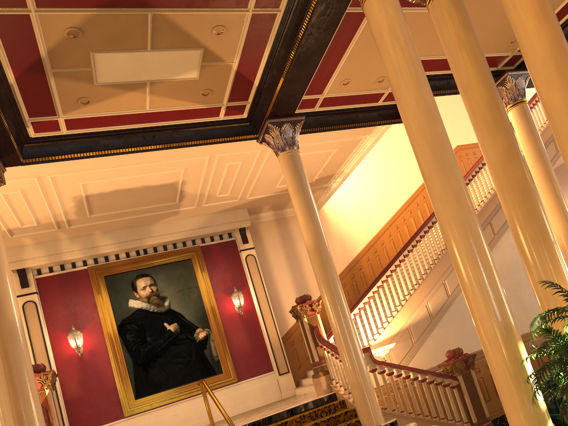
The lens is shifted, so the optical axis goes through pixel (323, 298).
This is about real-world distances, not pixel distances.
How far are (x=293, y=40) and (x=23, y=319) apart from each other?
314 inches

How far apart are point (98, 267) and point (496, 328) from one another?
936 centimetres

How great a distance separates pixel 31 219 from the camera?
30.0 ft

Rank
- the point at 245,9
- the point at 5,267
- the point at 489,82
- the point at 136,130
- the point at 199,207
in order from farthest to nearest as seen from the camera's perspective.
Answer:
the point at 199,207
the point at 136,130
the point at 5,267
the point at 245,9
the point at 489,82

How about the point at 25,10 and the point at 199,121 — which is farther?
the point at 199,121

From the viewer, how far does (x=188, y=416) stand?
10.8 meters

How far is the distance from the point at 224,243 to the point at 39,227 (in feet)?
13.3

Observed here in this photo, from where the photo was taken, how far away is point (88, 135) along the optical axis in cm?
688

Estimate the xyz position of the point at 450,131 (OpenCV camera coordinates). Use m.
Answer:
(4.15, -5.49, 15.85)

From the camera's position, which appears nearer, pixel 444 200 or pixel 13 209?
pixel 444 200

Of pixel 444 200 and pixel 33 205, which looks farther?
pixel 33 205

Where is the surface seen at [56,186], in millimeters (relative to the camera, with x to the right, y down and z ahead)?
(-4568, -1923, 8260)

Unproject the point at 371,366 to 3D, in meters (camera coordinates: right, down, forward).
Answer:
(0.77, 1.03, 7.34)

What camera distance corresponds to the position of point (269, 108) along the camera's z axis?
23.9ft

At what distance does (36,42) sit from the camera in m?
5.11

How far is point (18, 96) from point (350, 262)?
8.98 meters

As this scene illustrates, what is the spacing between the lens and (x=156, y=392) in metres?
10.7

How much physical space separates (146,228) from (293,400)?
530 centimetres

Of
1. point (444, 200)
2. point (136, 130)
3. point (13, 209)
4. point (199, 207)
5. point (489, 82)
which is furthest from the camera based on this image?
point (199, 207)

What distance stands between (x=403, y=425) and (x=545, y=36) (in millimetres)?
5245

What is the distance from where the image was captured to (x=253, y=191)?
1114 cm

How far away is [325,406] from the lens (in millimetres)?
7694

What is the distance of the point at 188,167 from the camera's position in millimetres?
9080
